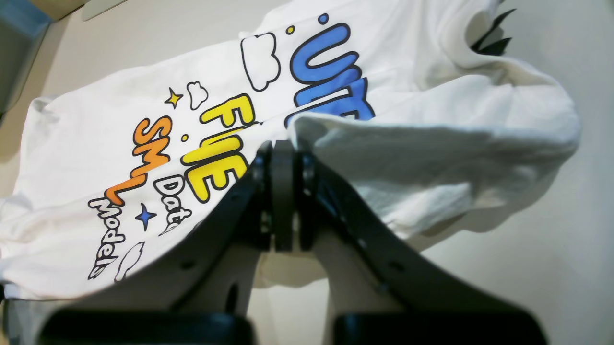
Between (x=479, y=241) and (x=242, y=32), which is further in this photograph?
(x=242, y=32)

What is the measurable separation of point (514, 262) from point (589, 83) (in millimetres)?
155

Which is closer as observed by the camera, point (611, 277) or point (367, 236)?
point (367, 236)

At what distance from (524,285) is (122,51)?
22.88 inches

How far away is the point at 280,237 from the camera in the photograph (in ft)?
0.33

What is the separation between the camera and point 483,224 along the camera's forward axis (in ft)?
0.64

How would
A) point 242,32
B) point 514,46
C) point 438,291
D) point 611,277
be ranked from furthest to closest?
1. point 242,32
2. point 514,46
3. point 611,277
4. point 438,291

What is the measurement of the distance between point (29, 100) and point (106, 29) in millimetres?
189

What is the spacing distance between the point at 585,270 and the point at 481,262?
59 millimetres

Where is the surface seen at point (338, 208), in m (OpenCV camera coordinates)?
(0.009, 0.011, 0.078)

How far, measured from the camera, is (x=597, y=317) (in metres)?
0.16

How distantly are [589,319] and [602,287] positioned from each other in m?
0.02

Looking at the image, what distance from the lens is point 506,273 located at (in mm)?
181

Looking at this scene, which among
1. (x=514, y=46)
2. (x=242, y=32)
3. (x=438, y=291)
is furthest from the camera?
(x=242, y=32)

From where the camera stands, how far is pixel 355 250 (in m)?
0.07

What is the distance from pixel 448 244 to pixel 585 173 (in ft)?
0.35

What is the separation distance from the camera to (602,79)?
200 millimetres

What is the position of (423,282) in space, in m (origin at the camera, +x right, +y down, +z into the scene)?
(0.024, 0.022, 0.053)

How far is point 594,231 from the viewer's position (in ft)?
0.57

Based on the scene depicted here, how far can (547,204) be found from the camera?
18.6 cm

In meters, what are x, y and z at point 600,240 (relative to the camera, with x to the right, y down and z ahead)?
(0.194, 0.045, 0.170)

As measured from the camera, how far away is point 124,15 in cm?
46.0
